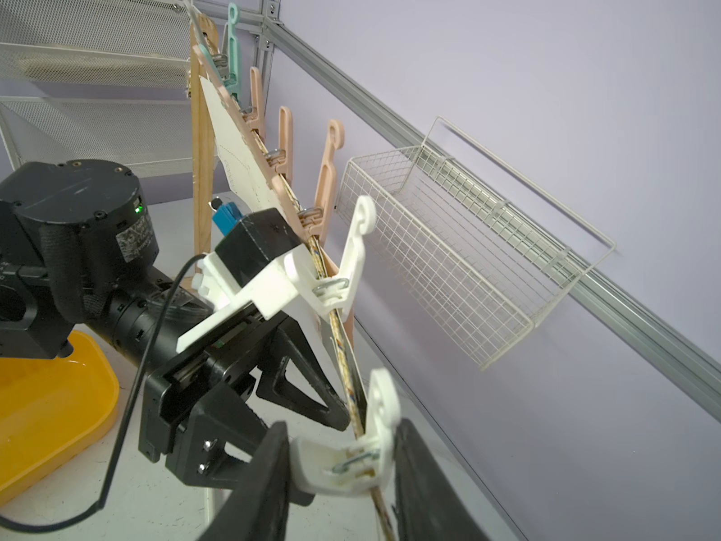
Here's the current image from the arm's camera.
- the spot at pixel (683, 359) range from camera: 33.8 centimeters
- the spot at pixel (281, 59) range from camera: 65.9 centimeters
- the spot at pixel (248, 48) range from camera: 66.3 centimeters
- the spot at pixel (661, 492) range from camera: 40.5 centimeters
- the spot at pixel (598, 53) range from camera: 32.2 centimeters
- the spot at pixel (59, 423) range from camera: 39.7 centimeters
